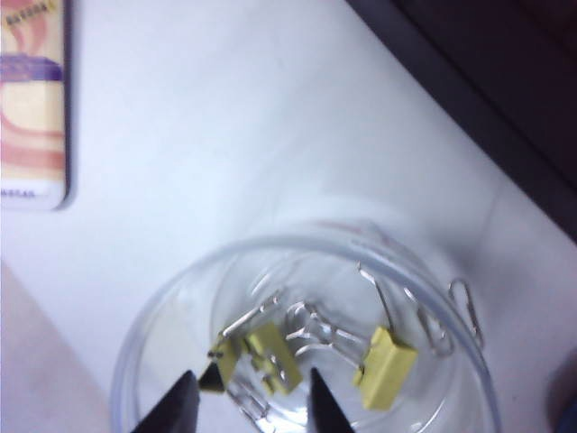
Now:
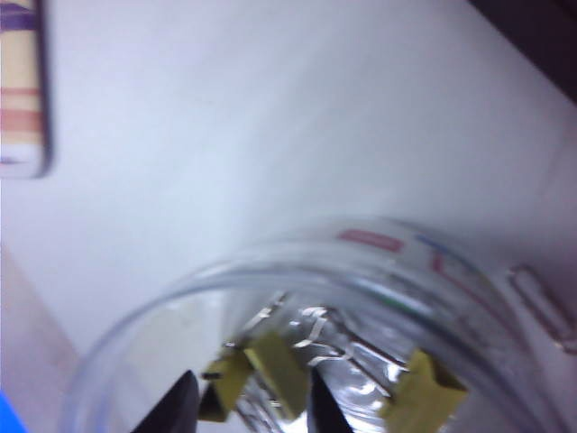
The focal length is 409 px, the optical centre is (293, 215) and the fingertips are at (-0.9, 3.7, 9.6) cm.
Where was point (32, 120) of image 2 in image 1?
[54, 159]
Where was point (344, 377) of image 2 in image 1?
[326, 359]
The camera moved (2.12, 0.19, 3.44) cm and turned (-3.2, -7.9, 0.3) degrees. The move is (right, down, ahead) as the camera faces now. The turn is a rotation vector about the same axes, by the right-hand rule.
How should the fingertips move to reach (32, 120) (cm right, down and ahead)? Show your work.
Same point in image 1: (54, 159)
Lens distortion: small
Corrected for the turn = (54, 159) rotated by (3.2, 7.9, -0.3) degrees = (122, 141)
Disparity in x = 122 - 32 = 90 px
Pixels from centre = 122 - 293 = -171 px
Depth = (focal length · move right - pixels from centre · move ahead) / disparity = (409 · 2.12 - (-171) · 3.44) / 90 = (867.08 - (-588.24)) / 90 = 1455.32 / 90 = 16.2 cm
Right of the camera = (x - centre x) · depth / focal length = (32 - 293) · 16.2 / 409 = -10.3 cm
Down from the camera = (y - centre y) · depth / focal length = (120 - 215) · 16.2 / 409 = -3.8 cm
From the fingertips = (right, down, depth) - fingertips = (-10.3, -3.8, 16.2) - (-0.9, 3.7, 9.6) = (-9.4, -7.5, 6.6) cm
Between the fingers? no
